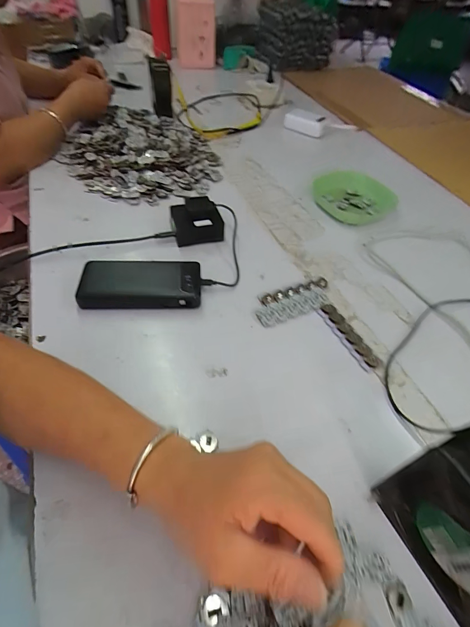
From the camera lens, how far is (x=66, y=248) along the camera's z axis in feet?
1.610

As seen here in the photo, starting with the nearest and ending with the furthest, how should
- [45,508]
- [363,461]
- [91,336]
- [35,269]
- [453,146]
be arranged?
[45,508] < [363,461] < [91,336] < [35,269] < [453,146]

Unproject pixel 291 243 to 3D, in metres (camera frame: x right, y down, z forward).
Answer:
(0.095, -0.117, 0.562)

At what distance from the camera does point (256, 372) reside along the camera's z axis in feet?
1.284

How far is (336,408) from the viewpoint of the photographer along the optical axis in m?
0.367

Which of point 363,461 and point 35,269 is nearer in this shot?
point 363,461

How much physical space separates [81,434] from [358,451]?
26.4 centimetres

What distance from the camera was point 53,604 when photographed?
9.79 inches

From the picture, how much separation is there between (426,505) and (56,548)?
0.293m

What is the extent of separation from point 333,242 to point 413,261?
151 mm

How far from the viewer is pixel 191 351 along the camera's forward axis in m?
0.401

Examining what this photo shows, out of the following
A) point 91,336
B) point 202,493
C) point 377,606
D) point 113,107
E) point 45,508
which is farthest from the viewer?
point 113,107

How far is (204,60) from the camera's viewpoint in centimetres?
122.9

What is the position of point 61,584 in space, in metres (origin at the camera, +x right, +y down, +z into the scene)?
(-0.133, 0.208, 0.258)

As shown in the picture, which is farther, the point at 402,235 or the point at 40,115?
the point at 40,115

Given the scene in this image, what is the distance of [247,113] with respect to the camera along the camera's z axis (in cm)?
100.0

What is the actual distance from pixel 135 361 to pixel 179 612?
22.9 cm

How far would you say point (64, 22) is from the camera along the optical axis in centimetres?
113.9

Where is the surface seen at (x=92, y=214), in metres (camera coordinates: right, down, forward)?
(-0.236, -0.163, 0.554)

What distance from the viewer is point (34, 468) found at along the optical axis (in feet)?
0.992

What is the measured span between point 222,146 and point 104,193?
32.6cm

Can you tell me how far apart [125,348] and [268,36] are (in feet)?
4.724

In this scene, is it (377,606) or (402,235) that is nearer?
(377,606)
